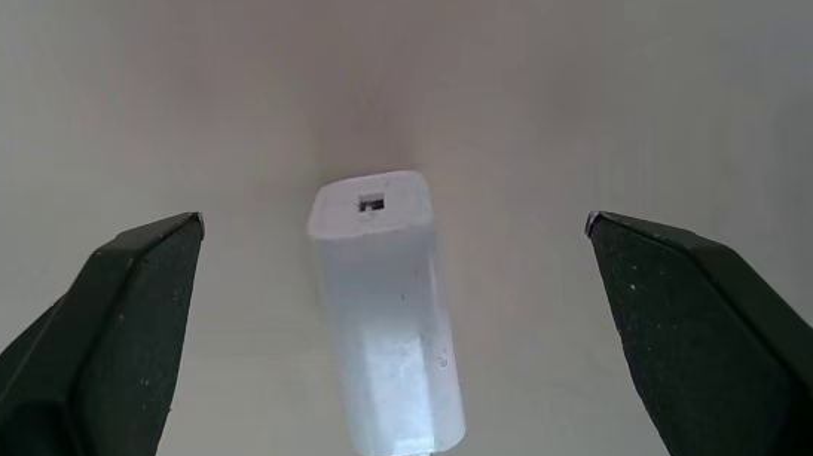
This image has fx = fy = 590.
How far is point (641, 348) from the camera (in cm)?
8.7
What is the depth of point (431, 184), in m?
0.130
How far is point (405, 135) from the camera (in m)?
0.126
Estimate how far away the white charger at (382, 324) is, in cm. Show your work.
Real size ≈ 2.3 cm
Endpoints: (332, 332), (448, 315)
Apparent size = √((448 − 332)² + (332 − 315)²) = 117 px
Distance from the camera = focal length × real size ÷ apparent size = 590 × 2.3 ÷ 117 = 11.6 cm
